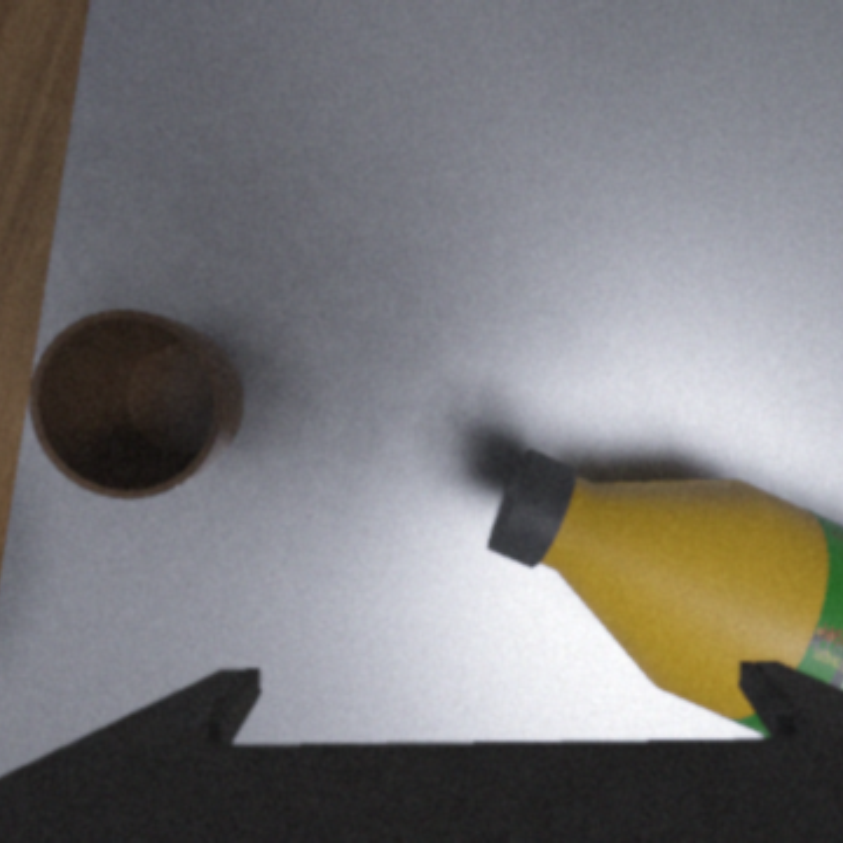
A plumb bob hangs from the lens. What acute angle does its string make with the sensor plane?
85 degrees
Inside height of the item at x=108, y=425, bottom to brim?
3.7 cm
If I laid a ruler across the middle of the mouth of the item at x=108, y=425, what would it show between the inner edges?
4.4 cm
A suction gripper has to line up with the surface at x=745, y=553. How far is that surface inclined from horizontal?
37 degrees
